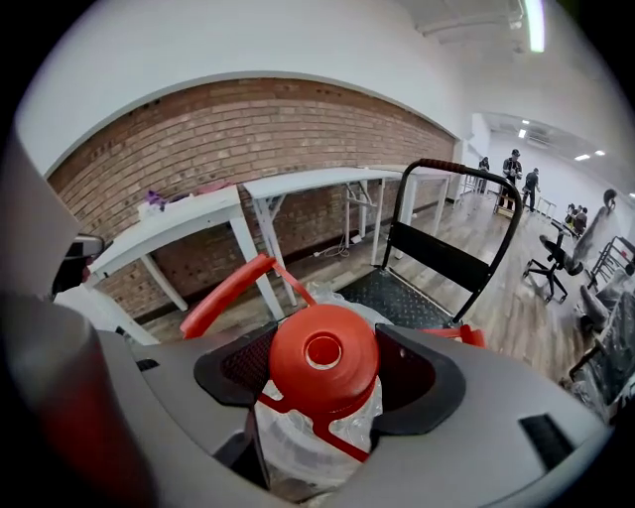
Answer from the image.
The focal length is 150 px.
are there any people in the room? yes, a few in the background
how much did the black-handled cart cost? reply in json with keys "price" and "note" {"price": null, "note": "can't tell the cost of the cart from a photo"}
If you measured straight from the brick wall at column 258, row 129 to the point at column 361, row 166 with a ruler, what would you get in m? Round it. 0.9
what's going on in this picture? a gripper is around a round red plastic top on something clear, in a room with white tables along a brick wall, a black-handled cart, and some people in the background.
